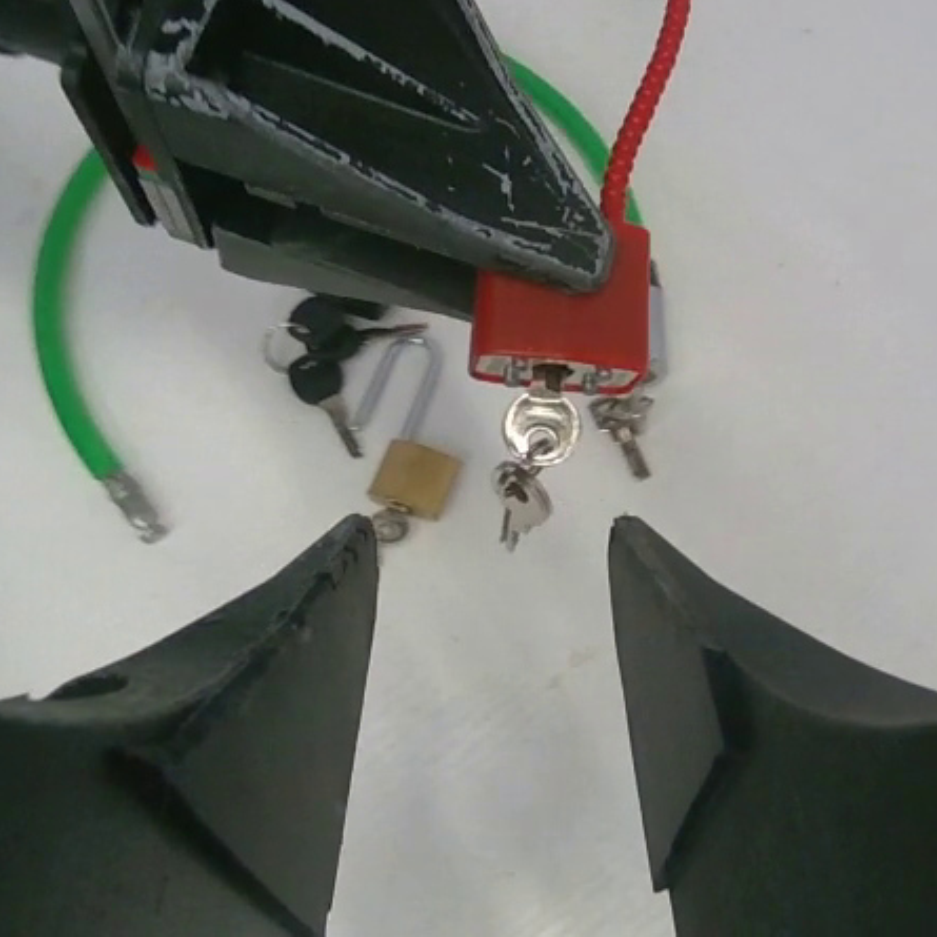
which way should the gripper go, right or left, to give the brass padlock more room?
1. right 2. left
1. right
Is the rigid red lock inside the sphere of radius 70mm centered on the gripper fingertips?
1. Yes 2. No
1. Yes
The rigid red lock is staying where it is; to get the brass padlock there, must it go farther from the camera or closer to it?
1. closer 2. farther
1. closer
